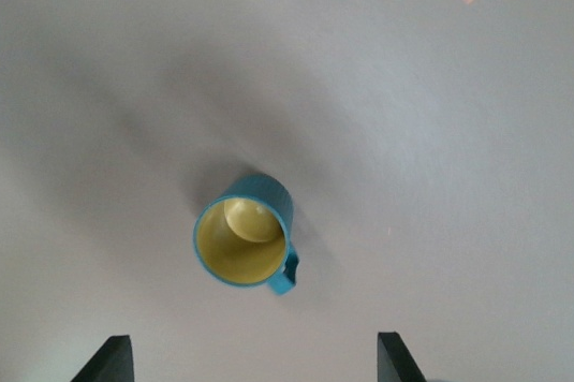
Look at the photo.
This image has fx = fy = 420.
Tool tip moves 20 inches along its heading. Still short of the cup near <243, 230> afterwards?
no
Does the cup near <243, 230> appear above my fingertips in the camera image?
Yes.
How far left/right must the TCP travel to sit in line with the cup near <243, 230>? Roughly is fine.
Looks like 0.03 metres left.
